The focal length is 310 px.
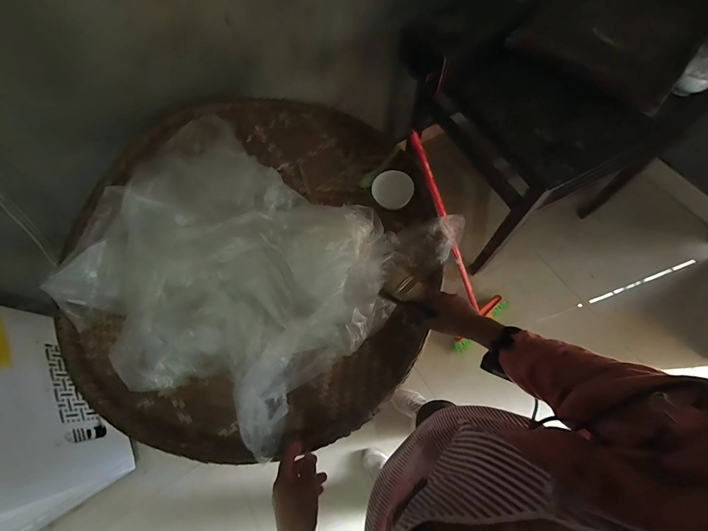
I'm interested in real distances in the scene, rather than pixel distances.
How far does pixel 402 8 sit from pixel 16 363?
171.3cm

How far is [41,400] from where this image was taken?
971 millimetres

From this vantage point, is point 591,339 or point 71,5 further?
point 591,339

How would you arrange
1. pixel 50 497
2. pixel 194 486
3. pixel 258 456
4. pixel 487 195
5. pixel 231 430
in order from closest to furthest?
pixel 258 456, pixel 231 430, pixel 50 497, pixel 194 486, pixel 487 195

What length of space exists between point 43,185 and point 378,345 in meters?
0.951

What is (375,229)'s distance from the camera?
742 millimetres

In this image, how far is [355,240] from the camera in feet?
2.273

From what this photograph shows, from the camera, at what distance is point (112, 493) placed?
113.4cm

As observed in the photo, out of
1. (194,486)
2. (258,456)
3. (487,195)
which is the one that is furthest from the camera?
(487,195)

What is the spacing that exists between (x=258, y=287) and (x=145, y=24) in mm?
692

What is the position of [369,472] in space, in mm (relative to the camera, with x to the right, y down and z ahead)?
(58, 789, 1168)

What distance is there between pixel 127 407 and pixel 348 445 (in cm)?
84.5

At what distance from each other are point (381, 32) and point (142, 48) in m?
0.803

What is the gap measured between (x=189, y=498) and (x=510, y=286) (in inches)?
74.84

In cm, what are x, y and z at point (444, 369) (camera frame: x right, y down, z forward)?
(40.1, 45.8, 134.9)

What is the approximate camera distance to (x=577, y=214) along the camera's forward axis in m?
1.853

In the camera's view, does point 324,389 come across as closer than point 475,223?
Yes

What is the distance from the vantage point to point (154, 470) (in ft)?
3.946

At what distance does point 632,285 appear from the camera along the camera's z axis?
192.2 centimetres

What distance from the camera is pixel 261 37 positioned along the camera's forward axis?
890 mm

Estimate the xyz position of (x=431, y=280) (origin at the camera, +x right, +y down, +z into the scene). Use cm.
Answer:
(20.3, 3.9, 80.4)

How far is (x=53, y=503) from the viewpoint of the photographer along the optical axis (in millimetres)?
925

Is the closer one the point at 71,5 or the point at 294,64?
the point at 71,5
